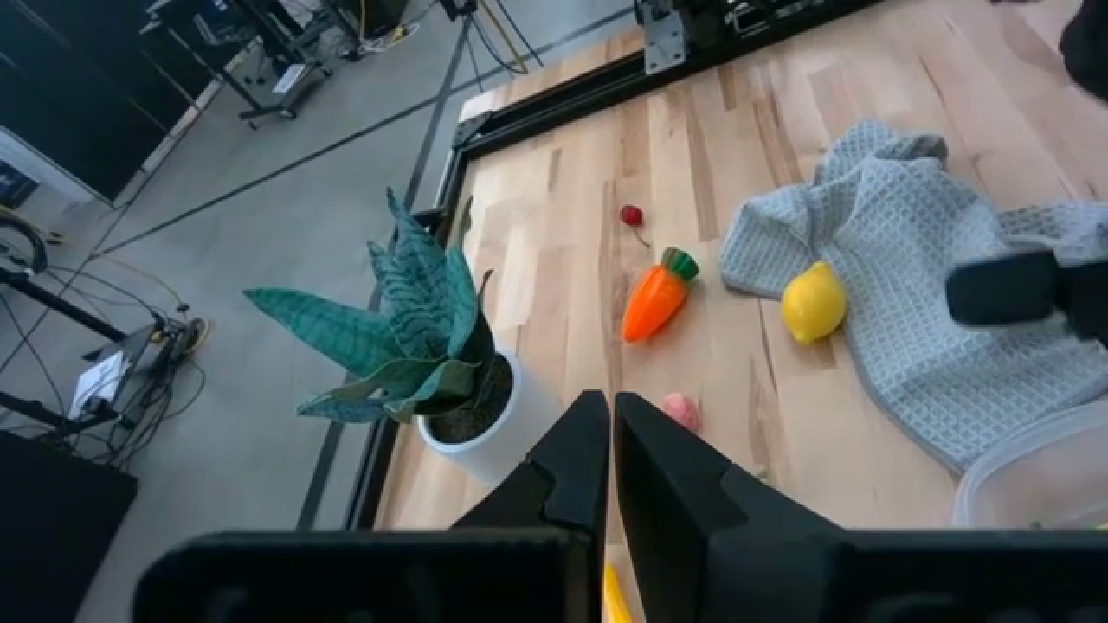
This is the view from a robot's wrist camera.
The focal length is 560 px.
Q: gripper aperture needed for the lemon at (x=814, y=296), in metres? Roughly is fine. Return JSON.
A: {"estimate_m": 0.05}
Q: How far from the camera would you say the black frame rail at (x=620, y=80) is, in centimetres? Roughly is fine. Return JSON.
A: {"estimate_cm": 73}
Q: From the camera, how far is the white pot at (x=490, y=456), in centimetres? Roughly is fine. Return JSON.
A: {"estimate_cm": 44}
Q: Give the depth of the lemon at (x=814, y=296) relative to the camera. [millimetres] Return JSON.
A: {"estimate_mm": 400}
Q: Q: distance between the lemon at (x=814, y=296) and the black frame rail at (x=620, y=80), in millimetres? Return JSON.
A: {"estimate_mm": 449}
